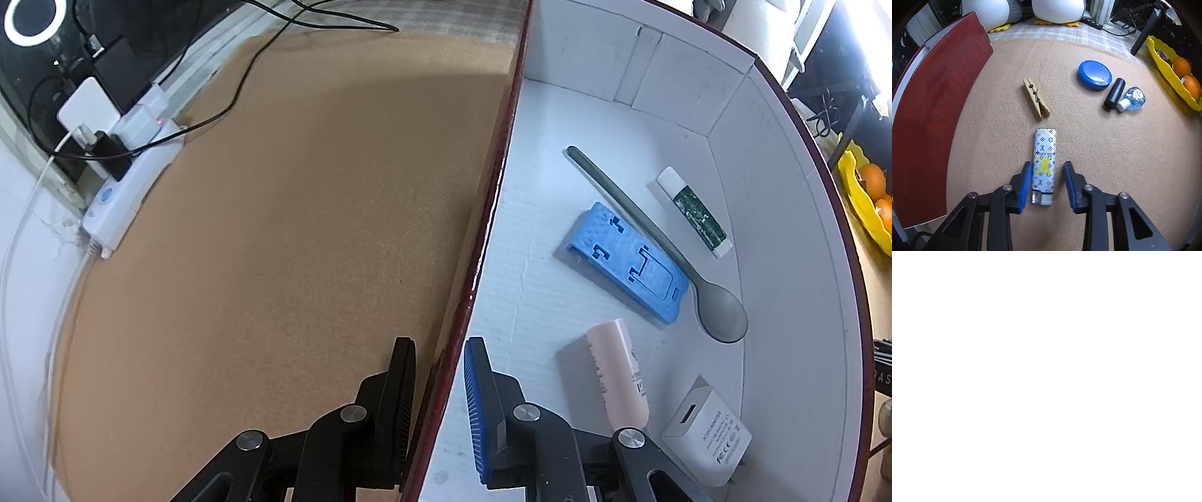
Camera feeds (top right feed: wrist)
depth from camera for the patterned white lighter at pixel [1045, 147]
about 12.1 centimetres

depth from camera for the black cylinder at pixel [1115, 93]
about 13.0 centimetres

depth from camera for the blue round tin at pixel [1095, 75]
about 13.7 centimetres

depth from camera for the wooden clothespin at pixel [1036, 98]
about 13.2 centimetres

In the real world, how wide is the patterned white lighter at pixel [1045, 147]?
about 2.3 centimetres

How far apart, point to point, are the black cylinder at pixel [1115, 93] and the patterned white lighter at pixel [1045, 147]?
about 11.1 centimetres

